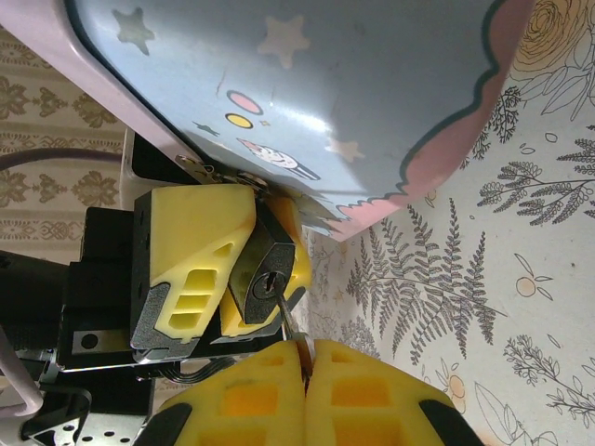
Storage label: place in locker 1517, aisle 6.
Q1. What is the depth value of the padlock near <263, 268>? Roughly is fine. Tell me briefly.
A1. I'd say 11 cm.

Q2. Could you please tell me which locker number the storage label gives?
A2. The storage label gives locker 1517.

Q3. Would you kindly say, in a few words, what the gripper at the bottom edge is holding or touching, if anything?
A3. A metal key

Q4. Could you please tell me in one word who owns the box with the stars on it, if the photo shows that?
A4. Unknown

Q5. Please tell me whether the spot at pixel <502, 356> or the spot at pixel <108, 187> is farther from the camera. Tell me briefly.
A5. The spot at pixel <108, 187> is more distant.

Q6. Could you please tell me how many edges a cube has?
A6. A cube has twelve edges.

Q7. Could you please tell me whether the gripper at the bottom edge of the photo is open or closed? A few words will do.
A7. Closed, or nearly so

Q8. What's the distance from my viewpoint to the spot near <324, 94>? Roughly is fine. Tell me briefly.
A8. Its depth is about 5 cm.

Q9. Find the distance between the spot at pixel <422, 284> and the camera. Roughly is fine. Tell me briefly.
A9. The spot at pixel <422, 284> sits about 21 cm away.

